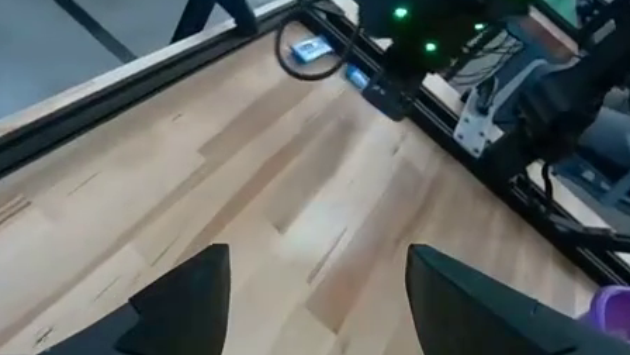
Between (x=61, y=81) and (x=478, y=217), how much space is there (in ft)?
4.57

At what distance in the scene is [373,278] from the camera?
0.45 meters

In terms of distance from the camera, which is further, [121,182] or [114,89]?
[114,89]

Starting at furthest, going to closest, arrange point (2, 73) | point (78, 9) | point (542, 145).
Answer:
point (78, 9)
point (2, 73)
point (542, 145)

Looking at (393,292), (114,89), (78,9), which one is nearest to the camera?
(114,89)

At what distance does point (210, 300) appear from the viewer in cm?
8.3

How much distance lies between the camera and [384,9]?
16.39 inches

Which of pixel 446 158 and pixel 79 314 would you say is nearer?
pixel 79 314

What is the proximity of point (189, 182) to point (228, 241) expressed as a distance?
0.212ft

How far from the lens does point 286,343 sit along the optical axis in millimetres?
361

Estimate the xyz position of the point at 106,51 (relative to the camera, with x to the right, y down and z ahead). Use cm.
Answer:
(-77.2, -46.5, 163.6)

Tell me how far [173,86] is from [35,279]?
0.780 ft

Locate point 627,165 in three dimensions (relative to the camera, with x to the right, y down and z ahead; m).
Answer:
(1.265, -0.047, 1.928)

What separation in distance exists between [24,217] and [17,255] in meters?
0.03

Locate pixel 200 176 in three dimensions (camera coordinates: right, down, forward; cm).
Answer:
(-10.5, -0.1, 41.1)

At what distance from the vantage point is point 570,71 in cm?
58.2

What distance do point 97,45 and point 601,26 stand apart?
71.89 inches

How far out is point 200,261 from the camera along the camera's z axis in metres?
0.09

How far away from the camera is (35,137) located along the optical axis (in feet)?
1.10

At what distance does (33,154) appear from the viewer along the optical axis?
332 mm

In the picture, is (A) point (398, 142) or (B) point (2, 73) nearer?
(A) point (398, 142)

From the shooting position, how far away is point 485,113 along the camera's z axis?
76.4 cm

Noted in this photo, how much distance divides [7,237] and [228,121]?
9.27 inches
